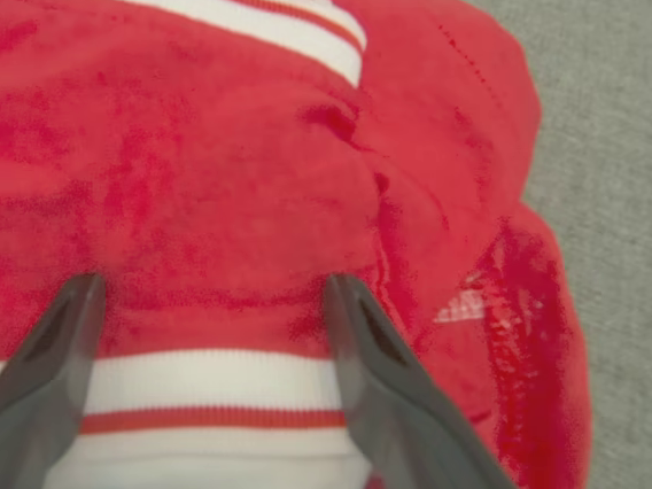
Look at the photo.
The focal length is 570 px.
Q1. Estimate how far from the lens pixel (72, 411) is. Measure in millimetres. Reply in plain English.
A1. Measured from the camera, pixel (72, 411) is 80 mm away.

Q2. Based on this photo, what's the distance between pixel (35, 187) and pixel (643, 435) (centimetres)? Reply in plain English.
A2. Between pixel (35, 187) and pixel (643, 435), the distance is 13.4 cm.

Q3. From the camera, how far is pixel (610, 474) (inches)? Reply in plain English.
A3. Pixel (610, 474) has a depth from the camera of 4.9 in.

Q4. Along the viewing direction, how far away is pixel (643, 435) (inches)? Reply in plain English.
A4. In camera coordinates, pixel (643, 435) has a depth of 5.1 in.

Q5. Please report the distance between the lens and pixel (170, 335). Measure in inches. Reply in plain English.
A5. Pixel (170, 335) sits 3.8 in from the camera.

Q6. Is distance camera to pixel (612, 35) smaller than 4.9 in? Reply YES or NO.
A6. NO

